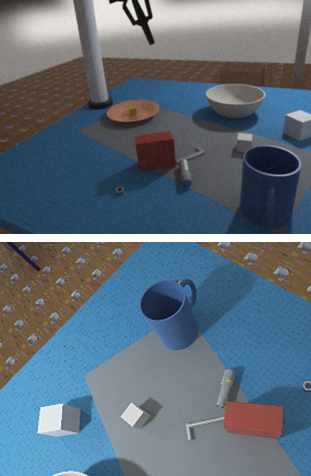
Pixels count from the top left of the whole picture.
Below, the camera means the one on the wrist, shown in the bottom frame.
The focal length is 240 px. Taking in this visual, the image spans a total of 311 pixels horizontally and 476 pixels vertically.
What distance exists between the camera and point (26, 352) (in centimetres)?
213.0

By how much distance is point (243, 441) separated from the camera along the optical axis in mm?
383

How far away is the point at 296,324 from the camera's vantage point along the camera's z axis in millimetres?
435

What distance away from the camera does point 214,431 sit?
0.41 m

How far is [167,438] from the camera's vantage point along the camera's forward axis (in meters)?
0.44

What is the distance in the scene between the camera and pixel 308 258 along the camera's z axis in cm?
152.7

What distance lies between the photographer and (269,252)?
5.436 feet

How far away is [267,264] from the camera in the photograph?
1623mm

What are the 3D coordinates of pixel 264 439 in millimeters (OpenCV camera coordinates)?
(188, 138, 371)

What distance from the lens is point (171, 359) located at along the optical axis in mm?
507
